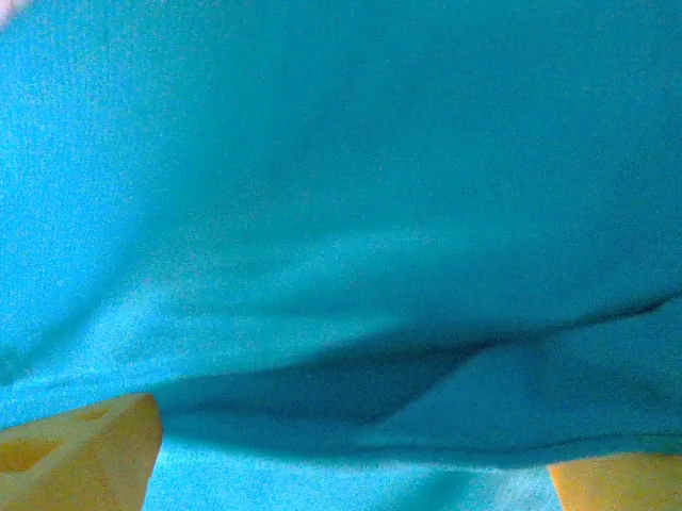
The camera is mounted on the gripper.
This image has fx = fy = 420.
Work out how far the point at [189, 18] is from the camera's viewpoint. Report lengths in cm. 9
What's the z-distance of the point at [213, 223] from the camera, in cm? 11
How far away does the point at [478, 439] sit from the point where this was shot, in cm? 8
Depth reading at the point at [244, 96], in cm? 9
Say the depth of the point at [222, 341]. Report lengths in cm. 12
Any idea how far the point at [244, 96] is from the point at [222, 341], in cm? 7
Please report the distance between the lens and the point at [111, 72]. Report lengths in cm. 10
